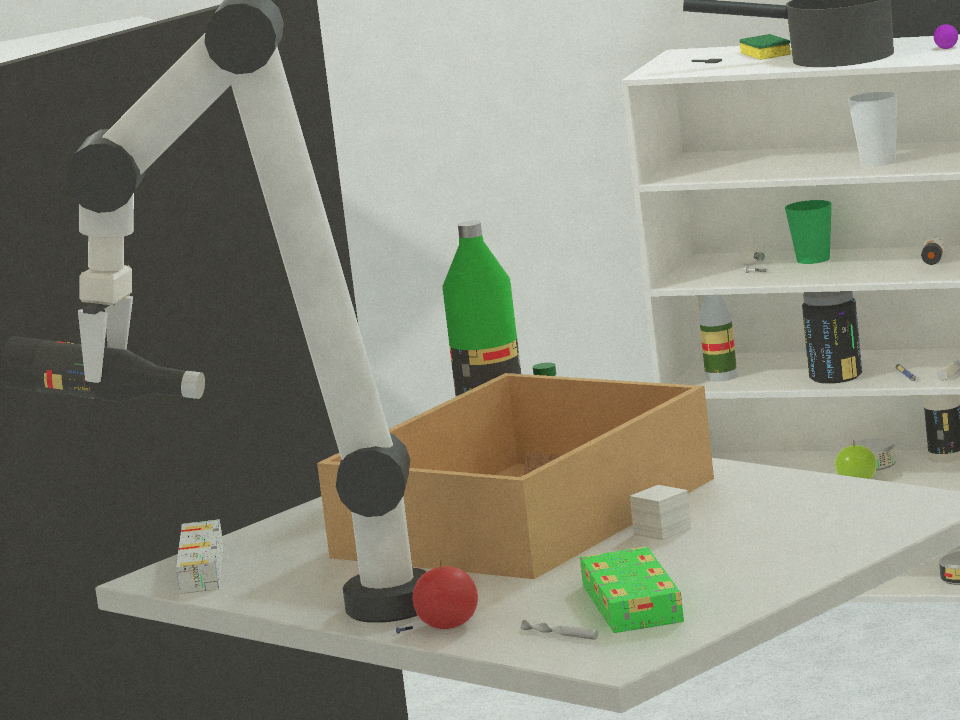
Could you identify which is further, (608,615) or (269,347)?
(269,347)

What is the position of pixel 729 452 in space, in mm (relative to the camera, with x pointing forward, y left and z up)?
(6598, -433, -161)

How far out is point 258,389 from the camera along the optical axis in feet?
16.683

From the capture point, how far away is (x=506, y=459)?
15.927 ft

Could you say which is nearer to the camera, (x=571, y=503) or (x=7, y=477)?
(x=571, y=503)

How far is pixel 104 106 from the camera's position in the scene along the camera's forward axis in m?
4.843

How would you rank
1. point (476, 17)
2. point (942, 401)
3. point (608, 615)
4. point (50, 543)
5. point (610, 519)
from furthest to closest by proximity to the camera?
1. point (476, 17)
2. point (942, 401)
3. point (50, 543)
4. point (610, 519)
5. point (608, 615)

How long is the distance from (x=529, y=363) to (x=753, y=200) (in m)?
1.024

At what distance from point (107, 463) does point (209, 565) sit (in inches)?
17.44

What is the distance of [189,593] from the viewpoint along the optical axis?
14.789ft

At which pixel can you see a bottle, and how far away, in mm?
(69, 374), 4287 mm

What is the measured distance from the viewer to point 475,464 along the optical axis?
4799 mm

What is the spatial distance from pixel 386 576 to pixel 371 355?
3.176 m

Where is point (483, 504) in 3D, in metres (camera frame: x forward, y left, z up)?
(4.420, -0.004, -0.168)

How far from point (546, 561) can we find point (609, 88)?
9.322 feet

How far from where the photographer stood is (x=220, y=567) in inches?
180.25

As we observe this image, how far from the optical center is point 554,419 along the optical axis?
4823 millimetres

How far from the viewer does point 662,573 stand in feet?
13.962
